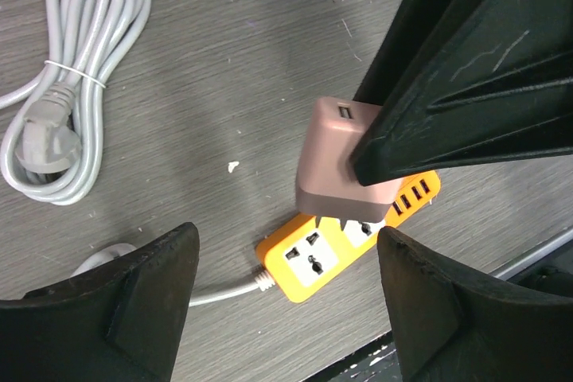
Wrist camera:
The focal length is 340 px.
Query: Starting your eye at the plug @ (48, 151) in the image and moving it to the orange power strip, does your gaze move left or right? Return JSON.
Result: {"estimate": "right"}
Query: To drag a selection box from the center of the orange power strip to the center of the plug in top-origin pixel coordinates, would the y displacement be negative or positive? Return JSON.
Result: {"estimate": "negative"}
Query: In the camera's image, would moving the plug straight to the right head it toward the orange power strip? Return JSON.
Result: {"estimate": "yes"}
